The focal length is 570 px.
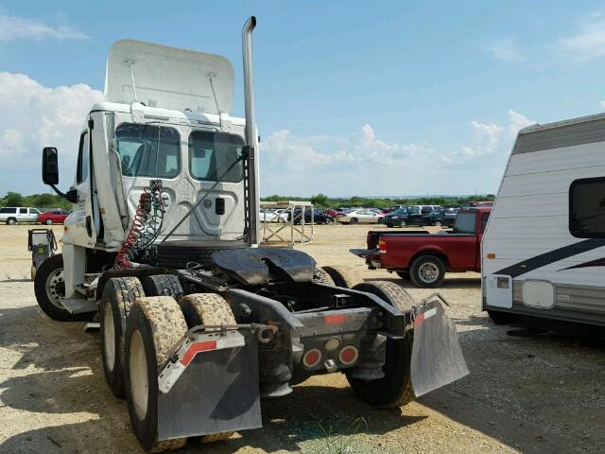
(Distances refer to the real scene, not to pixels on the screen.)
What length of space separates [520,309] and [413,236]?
19.5 ft

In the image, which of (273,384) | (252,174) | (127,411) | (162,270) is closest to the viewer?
(273,384)

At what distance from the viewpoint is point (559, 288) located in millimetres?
6746

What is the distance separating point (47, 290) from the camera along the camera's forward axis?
28.3 feet

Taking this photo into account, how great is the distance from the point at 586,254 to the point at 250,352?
178 inches

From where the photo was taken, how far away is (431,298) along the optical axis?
14.7 feet

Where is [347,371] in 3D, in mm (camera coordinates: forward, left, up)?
(4395, -347, -1115)

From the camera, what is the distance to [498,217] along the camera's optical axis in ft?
24.8

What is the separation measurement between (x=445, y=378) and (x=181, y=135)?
4.39 metres

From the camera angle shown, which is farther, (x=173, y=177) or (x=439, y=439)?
(x=173, y=177)

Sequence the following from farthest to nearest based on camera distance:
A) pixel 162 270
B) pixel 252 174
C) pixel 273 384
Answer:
pixel 252 174, pixel 162 270, pixel 273 384

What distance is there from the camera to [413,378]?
424cm

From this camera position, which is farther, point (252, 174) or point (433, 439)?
point (252, 174)

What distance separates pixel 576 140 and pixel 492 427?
3779 millimetres

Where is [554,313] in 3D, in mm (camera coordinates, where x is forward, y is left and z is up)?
(6801, -3015, -1035)

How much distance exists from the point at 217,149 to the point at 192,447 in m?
4.23

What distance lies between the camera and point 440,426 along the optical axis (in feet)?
14.8

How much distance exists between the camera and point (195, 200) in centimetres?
710

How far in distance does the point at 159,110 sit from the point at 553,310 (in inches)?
212

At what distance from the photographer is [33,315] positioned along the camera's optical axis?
940 cm

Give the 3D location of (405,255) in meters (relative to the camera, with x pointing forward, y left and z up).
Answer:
(13.09, -2.36, -0.66)

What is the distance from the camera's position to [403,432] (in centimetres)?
436

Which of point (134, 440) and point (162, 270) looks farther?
point (162, 270)
